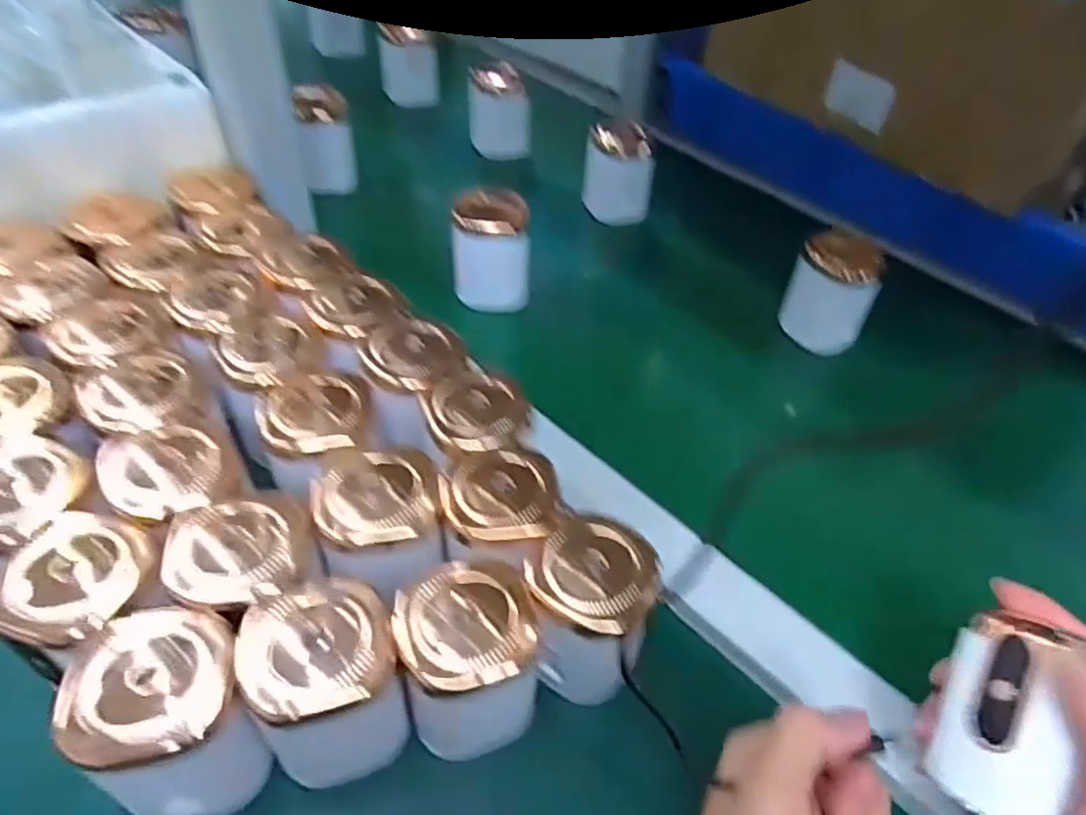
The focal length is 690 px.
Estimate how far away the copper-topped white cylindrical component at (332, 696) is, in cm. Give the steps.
Endpoints: (293, 587), (357, 779)
Physical span ≈ 8.6 cm
Apparent span = √((357 − 293)² + (779 − 587)²) = 202 px
Depth = focal length × physical span ÷ apparent span = 690 × 8.6 ÷ 202 = 29.4 cm
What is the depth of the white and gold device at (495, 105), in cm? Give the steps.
Endpoints: (500, 61), (499, 160)
Physical span ≈ 10.3 cm
Apparent span = √((500 − 499)² + (160 − 61)²) = 99 px
Depth = focal length × physical span ÷ apparent span = 690 × 10.3 ÷ 99 = 71.8 cm
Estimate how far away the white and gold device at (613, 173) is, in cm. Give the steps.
Endpoints: (622, 120), (611, 226)
Physical span ≈ 9.8 cm
Apparent span = √((622 − 611)² + (226 − 120)²) = 107 px
Depth = focal length × physical span ÷ apparent span = 690 × 9.8 ÷ 107 = 63.2 cm
